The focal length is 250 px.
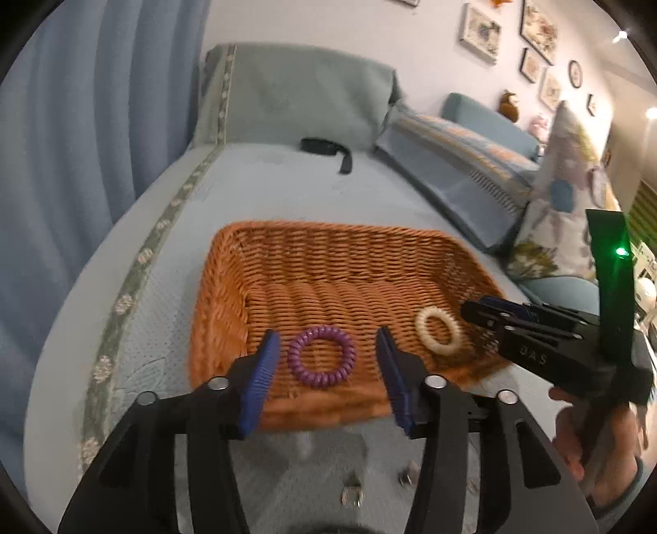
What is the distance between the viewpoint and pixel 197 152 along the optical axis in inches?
27.74

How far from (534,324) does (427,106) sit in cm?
136.2

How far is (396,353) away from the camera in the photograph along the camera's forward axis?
0.312ft

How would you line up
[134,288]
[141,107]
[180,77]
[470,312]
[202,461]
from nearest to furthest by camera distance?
[202,461] < [470,312] < [134,288] < [141,107] < [180,77]

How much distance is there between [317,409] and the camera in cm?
12.2

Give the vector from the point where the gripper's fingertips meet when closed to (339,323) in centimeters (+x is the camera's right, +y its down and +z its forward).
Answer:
(1.1, 1.2, 9.8)

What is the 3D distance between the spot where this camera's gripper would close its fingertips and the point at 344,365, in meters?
0.072

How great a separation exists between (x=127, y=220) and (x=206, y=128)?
622mm

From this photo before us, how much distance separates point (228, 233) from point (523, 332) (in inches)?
9.78

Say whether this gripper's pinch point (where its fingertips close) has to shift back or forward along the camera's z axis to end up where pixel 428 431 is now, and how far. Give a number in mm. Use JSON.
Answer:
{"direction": "back", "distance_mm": 68}

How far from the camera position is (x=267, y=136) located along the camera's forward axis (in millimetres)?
847

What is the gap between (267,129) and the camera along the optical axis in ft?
2.741

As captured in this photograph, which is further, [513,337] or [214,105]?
[214,105]

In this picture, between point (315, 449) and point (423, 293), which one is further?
point (423, 293)

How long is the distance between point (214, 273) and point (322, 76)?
0.974 metres

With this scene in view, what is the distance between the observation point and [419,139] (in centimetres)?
73.5

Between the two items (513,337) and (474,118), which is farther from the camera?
(474,118)

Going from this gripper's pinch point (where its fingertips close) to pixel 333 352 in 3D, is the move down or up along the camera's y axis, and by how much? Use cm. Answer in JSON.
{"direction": "down", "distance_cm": 3.1}

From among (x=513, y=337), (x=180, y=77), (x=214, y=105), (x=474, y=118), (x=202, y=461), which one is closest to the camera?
(x=202, y=461)

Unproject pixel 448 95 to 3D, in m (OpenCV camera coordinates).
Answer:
(0.660, -0.963, 1.021)

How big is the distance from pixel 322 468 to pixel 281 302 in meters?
0.156

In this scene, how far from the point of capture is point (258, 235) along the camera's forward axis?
0.810ft

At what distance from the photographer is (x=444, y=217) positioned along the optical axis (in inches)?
22.80

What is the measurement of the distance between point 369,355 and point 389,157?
0.853 meters

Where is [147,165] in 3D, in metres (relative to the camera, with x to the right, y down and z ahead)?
(-0.505, -0.297, 0.526)

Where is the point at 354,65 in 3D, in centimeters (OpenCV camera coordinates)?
(10.8, -84.4, 77.4)

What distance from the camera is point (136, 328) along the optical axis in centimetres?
19.6
